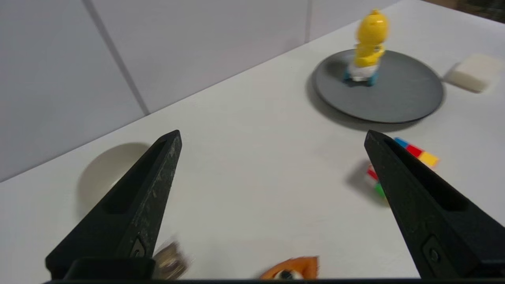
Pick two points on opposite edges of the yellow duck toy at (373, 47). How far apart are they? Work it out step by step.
Physical span ≈ 4.8 cm
Edges: (358, 43), (384, 51)
Span in the image = √((384 - 358)² + (51 - 43)²) = 27 px
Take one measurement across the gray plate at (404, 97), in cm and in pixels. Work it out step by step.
Physical span ≈ 22.6 cm
Edges: (313, 85), (443, 88)
Span in the image = √((443 - 313)² + (88 - 85)²) = 130 px
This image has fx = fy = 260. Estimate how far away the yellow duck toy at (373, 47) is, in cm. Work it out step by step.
Depth = focal length × physical span / span in the image = 260 × 4.8 / 27 = 46.2 cm
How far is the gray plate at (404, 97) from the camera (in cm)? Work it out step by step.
Depth = focal length × physical span / span in the image = 260 × 22.6 / 130 = 45.2 cm
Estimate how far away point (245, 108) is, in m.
0.489
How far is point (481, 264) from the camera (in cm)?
6.1
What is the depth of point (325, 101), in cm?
45.2
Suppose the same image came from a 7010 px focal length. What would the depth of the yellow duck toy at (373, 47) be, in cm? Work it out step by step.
Depth = focal length × physical span / span in the image = 7010 × 4.8 / 27 = 1246.2 cm
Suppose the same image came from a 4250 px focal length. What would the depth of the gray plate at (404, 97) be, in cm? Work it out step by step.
Depth = focal length × physical span / span in the image = 4250 × 22.6 / 130 = 738.8 cm
